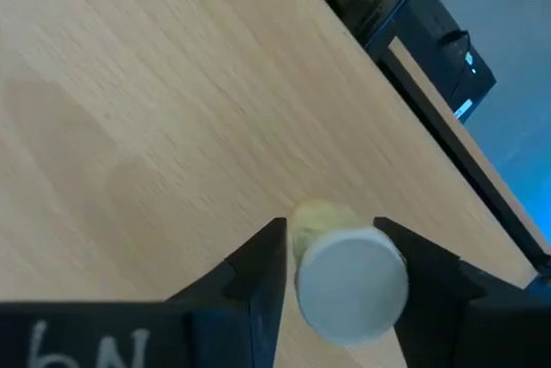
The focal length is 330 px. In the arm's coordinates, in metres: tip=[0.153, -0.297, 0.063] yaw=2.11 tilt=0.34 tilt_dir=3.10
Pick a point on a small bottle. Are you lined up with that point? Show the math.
Small bottle: at (346, 275)
Going straight down, the gripper lands at: (326, 239)
Error right in the image ≈ -0.006 m, ignoring height (the point only appears right of the landing spot because of the viewpoint)
Error up in the image ≈ 0.000 m
Image right, in the arm's axes = (cos(yaw), sin(yaw)) = (cos(2.11), sin(2.11)) = (-0.513, 0.858)
Image up, in the arm's axes = (-sin(yaw), cos(yaw)) = (-0.858, -0.513)
Move = error right · image right + error up · image up = -0.006 · (-0.513, 0.858) + 0.000 · (-0.858, -0.513) = (0.003, -0.005) m
Target = tip + move = (0.153, -0.297) + (0.003, -0.005) = (0.156, -0.302) m
Distance to move = √(0.003² + (-0.005)²) = 0.006 m
Lined up (within 0.02 m)? 0.006 < 0.02, so yes
